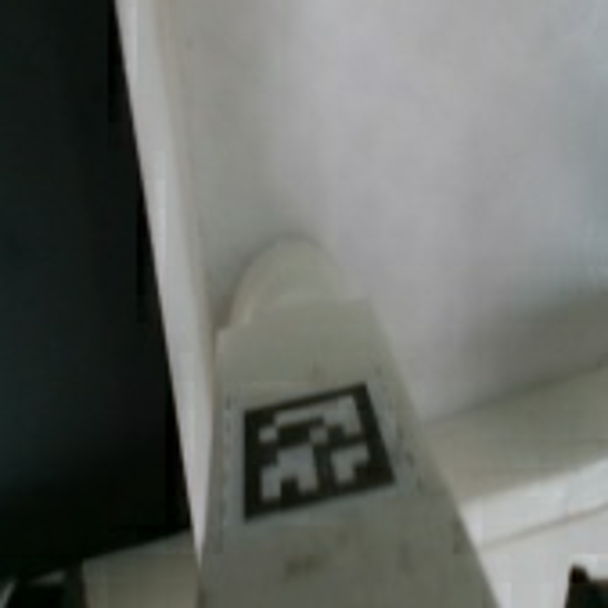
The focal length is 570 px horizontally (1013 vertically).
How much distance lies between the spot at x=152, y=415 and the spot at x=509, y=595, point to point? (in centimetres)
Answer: Somewhere around 9.2 centimetres.
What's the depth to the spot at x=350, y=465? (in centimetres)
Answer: Estimated at 7.8 centimetres.
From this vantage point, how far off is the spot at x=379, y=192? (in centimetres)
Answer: Roughly 14.4 centimetres.
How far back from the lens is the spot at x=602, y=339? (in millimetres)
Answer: The depth is 156 millimetres.
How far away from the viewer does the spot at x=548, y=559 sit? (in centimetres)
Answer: 13.5 centimetres.
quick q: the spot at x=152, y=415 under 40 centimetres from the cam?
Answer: Yep
